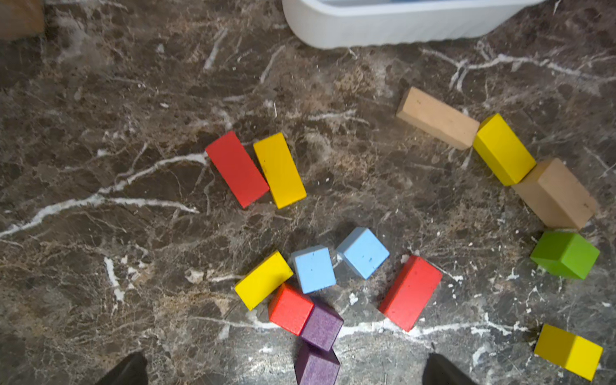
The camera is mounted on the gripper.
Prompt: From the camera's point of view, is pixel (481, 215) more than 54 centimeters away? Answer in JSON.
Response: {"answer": false}

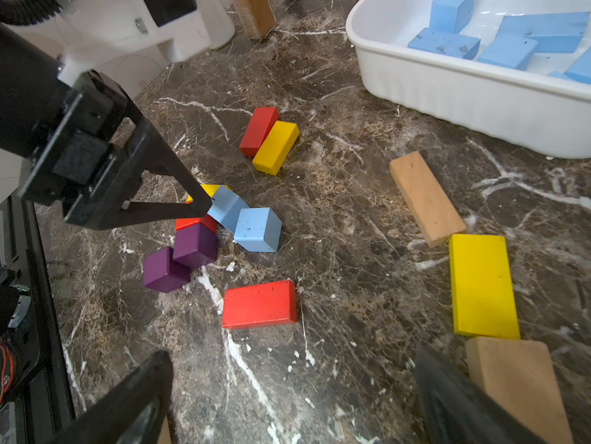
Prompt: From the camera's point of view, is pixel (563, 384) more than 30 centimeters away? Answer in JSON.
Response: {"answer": false}

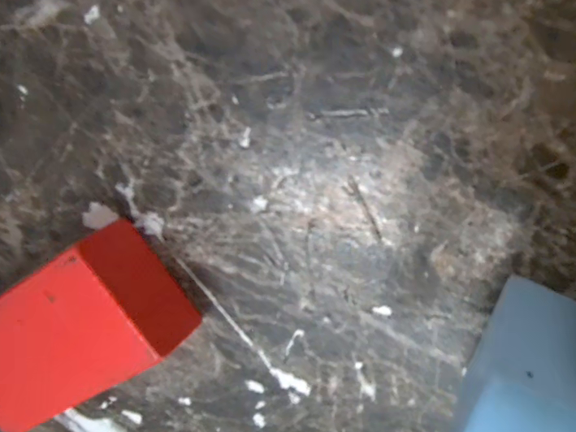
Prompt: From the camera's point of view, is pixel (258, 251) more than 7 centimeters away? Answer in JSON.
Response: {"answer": true}

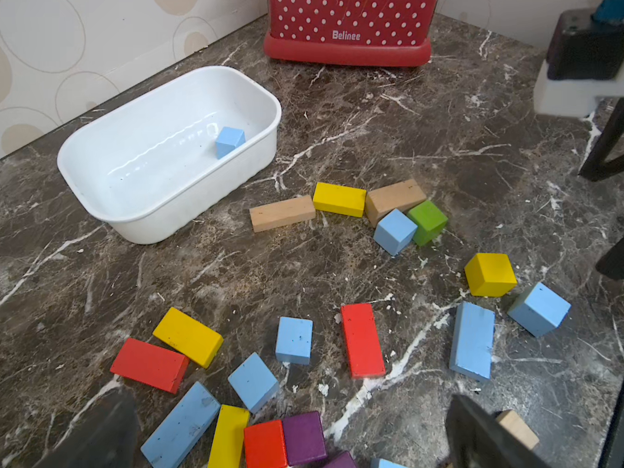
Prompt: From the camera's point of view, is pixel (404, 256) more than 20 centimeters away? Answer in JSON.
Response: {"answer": true}

